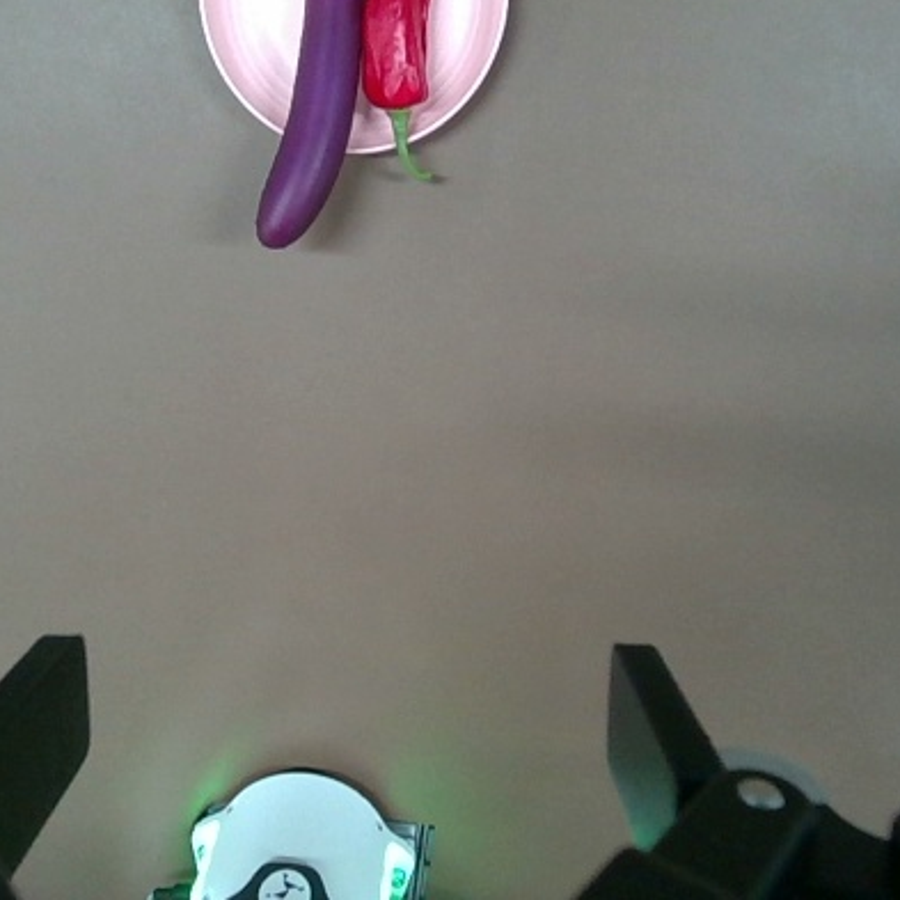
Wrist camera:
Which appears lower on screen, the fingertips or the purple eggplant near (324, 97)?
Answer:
the fingertips
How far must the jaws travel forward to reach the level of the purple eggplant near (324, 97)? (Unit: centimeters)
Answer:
39.2 cm
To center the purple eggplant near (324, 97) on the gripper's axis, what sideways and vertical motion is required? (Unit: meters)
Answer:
0.040 m to the left, 0.188 m up
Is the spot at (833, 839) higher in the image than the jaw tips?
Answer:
no
